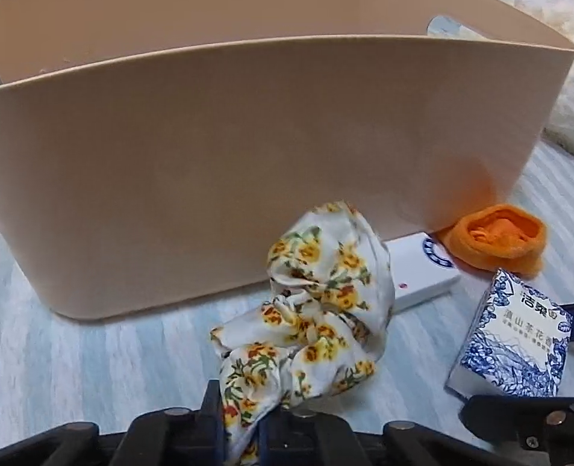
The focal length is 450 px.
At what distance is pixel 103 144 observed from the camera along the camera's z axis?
115 millimetres

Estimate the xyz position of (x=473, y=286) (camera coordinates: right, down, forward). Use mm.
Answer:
(95, 25, 214)

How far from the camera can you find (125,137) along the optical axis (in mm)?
116

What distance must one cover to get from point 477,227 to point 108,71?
19.7 cm

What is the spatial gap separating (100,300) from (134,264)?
2.4 cm

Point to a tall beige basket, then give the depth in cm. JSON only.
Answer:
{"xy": [241, 144], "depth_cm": 13.4}

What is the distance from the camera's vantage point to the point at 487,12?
245mm

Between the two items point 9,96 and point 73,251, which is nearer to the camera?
point 9,96

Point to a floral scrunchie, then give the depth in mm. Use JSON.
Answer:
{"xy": [314, 325], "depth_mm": 124}

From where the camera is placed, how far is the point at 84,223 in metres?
0.133

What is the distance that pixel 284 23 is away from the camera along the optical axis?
1.008 feet

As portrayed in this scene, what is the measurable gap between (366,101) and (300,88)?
2.5cm

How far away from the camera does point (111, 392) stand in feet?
0.499

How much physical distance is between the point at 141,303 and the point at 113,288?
1.6 cm

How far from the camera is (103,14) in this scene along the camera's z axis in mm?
249

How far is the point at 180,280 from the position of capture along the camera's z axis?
17.1 centimetres

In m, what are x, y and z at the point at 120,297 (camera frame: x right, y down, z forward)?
(-0.065, 0.024, 0.166)

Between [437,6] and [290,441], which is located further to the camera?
[437,6]

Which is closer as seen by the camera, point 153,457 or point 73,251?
point 153,457

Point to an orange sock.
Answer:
(500, 240)

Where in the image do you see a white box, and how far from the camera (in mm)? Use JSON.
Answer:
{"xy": [421, 276], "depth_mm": 192}

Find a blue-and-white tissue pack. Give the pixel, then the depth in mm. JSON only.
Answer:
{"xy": [511, 343], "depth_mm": 165}
